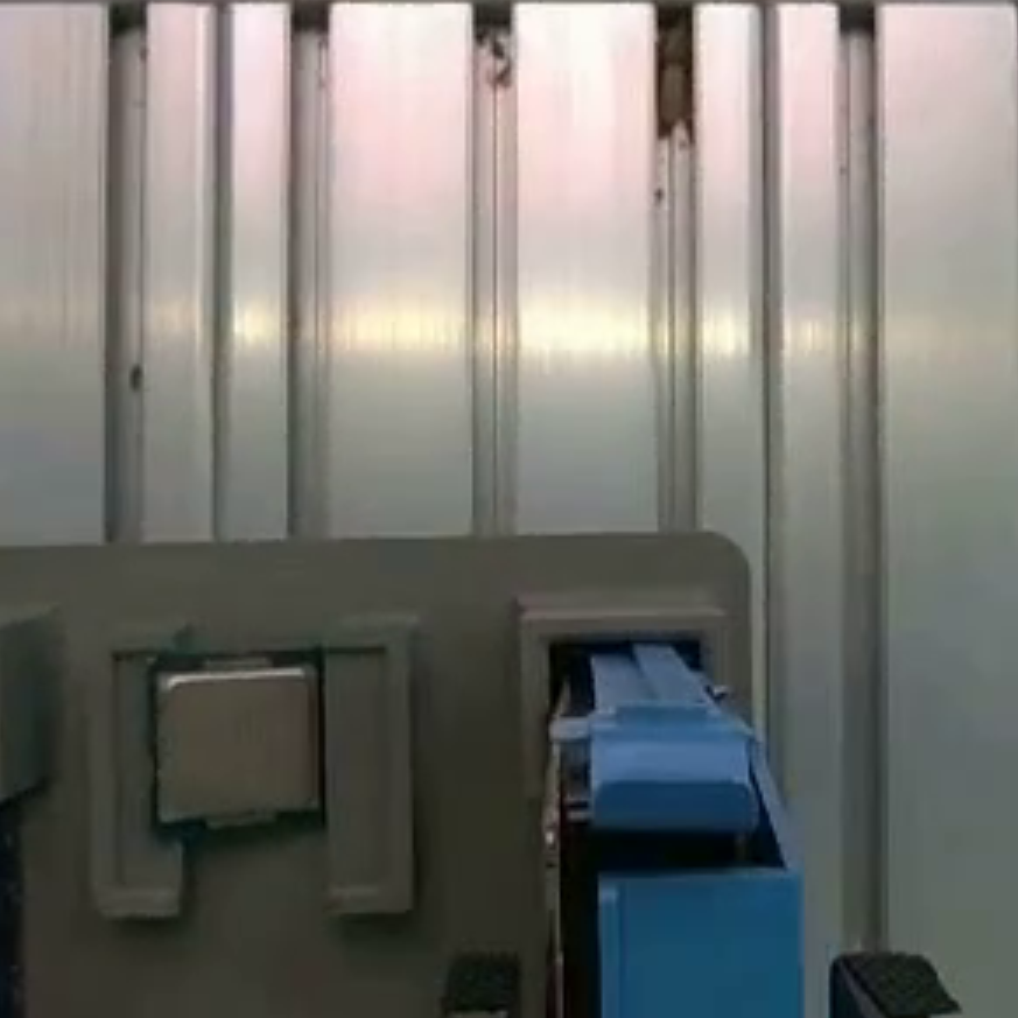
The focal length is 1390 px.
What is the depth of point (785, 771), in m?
0.300
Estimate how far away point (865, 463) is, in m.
0.305
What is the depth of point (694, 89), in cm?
30.8
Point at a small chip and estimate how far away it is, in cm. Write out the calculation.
Position in the image: (236, 743)
Endpoints: (155, 741), (316, 741)
Apparent size = 316 - 155 = 161 px
Actual size ≈ 3.2 cm
Depth = focal length · actual size / apparent size = 1390 · 3.2 / 161 = 27.6 cm
